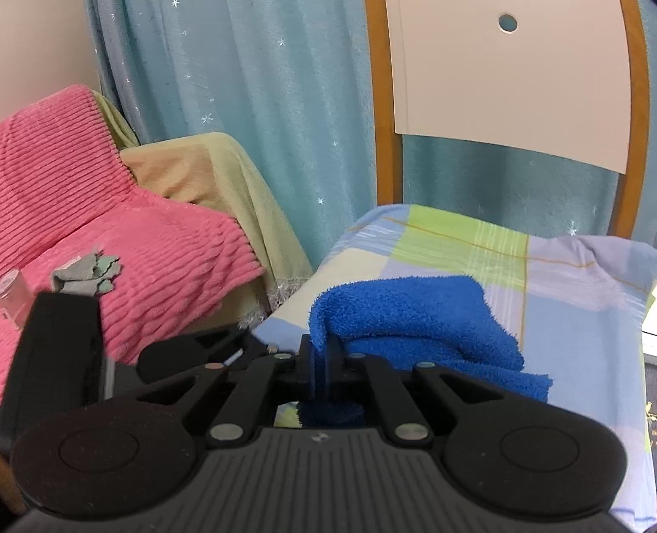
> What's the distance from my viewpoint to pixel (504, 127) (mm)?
About 318 mm.
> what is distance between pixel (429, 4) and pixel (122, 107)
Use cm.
About 104.0 cm.
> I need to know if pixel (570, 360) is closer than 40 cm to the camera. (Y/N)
Y.
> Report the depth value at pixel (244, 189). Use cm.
About 57.5 cm.
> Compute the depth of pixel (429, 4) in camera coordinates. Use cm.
About 28.1 cm.
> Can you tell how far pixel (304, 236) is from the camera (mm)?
About 824 mm.
